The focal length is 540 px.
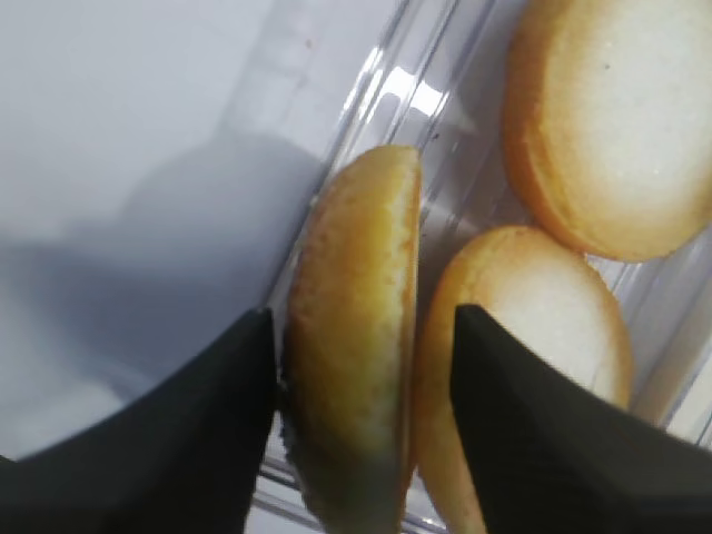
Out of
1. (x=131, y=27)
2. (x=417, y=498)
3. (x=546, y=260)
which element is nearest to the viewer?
(x=546, y=260)

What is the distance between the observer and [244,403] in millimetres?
95

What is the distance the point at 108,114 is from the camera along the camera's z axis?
7.08 inches

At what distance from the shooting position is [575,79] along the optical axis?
0.466 feet

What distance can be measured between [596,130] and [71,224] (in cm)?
16.5

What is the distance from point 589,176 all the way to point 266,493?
152 millimetres

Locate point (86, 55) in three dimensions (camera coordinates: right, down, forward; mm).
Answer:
(-88, -60, 178)

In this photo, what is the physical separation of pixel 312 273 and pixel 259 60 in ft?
0.339

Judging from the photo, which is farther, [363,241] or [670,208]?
[670,208]

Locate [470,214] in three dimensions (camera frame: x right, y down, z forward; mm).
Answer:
(40, -10, 192)

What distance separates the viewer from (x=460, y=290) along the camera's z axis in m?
0.140

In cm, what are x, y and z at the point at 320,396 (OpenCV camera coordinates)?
(-0.7, 2.8, 9.8)

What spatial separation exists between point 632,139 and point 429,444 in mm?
100

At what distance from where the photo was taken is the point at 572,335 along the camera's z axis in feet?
0.507

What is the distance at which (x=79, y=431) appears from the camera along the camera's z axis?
0.189 m

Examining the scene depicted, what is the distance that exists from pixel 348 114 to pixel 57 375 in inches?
5.23

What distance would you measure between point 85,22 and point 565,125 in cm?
15.1

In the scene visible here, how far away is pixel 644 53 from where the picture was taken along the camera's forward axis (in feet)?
0.502

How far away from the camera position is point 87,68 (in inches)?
7.01

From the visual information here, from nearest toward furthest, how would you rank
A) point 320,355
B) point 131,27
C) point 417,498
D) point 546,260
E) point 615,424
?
point 615,424, point 320,355, point 546,260, point 131,27, point 417,498

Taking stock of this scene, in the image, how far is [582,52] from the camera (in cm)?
14.2

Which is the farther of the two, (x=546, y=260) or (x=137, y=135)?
(x=137, y=135)

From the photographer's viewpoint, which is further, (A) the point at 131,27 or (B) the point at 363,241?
(A) the point at 131,27
